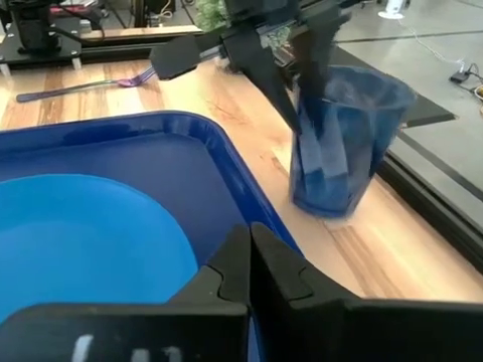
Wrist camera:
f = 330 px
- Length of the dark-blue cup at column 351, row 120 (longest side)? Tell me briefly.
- Maybe 0.126 m.
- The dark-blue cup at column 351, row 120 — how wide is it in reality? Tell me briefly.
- 0.074 m, roughly.
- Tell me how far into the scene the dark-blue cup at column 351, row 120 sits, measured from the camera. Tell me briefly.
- 0.239 m, roughly.
